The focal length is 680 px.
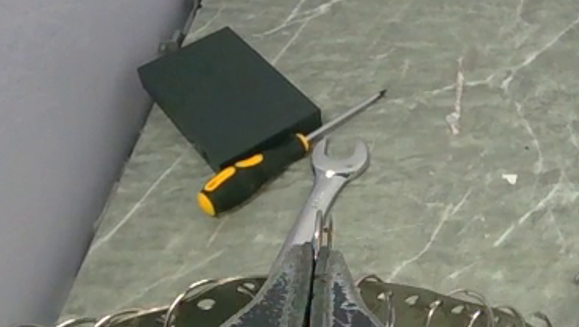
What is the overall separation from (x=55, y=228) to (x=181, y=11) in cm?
32.9

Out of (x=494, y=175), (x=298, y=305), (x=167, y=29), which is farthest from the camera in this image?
(x=167, y=29)

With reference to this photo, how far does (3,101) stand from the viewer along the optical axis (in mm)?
481

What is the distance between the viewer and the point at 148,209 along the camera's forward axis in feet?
1.845

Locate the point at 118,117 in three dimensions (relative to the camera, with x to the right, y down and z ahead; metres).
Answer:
(-0.156, -0.042, 0.645)

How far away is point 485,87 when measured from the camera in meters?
0.609

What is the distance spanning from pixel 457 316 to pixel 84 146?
33.4 cm

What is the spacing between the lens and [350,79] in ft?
2.098

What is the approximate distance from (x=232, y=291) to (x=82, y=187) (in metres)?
0.177

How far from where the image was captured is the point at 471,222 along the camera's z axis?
509 millimetres

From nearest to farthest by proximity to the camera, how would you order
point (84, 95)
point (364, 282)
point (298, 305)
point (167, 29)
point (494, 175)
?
point (298, 305) < point (364, 282) < point (494, 175) < point (84, 95) < point (167, 29)

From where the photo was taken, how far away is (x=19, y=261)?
0.500m

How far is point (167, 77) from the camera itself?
0.635 meters

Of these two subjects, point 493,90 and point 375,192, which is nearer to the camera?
point 375,192

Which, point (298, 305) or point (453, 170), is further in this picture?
point (453, 170)

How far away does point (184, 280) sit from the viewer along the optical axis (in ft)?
1.675

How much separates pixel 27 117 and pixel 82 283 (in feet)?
0.423

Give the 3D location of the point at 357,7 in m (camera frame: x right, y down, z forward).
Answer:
(0.074, -0.164, 0.717)

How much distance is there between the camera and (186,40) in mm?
720

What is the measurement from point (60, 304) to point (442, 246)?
0.290m

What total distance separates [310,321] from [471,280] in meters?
0.401

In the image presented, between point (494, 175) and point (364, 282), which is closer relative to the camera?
point (364, 282)

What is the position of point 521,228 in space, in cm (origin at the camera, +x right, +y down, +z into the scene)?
(17.6, 4.9, 50.0)
